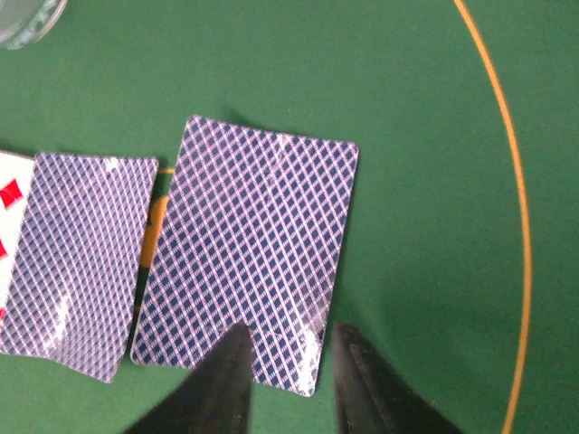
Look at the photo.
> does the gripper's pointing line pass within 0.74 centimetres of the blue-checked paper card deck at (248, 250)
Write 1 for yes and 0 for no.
0
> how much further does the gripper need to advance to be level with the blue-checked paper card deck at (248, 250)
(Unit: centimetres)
3.3 centimetres
